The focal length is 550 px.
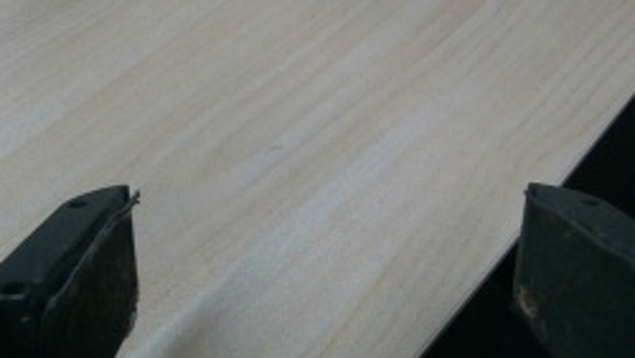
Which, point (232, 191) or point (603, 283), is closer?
point (603, 283)

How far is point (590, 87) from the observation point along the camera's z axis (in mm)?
156

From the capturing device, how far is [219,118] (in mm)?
149

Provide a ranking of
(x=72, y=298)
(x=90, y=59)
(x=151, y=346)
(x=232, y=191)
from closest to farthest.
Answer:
(x=72, y=298), (x=151, y=346), (x=232, y=191), (x=90, y=59)

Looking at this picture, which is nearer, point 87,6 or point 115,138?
point 115,138

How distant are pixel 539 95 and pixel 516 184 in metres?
0.031

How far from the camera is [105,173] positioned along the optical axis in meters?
0.140

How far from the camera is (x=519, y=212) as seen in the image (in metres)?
0.135

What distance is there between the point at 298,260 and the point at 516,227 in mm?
52

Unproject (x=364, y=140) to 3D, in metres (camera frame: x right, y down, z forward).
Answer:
(0.012, -0.010, 0.146)

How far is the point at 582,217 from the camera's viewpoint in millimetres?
84

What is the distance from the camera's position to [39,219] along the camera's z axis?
132mm

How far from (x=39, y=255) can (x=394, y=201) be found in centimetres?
8.6

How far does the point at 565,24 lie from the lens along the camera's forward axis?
169 mm

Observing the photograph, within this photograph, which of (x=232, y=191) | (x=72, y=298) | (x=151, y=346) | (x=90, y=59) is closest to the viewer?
(x=72, y=298)

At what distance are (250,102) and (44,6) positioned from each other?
81 millimetres

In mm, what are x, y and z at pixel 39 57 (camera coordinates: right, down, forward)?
(-84, -37, 161)

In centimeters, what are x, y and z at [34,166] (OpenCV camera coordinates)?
(-7.5, -0.3, 14.1)

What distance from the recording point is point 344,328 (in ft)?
0.390

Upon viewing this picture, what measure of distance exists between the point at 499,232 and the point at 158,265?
8.0 cm

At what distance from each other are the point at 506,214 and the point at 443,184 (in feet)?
0.054

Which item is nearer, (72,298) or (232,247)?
(72,298)

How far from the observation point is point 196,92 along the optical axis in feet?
0.506
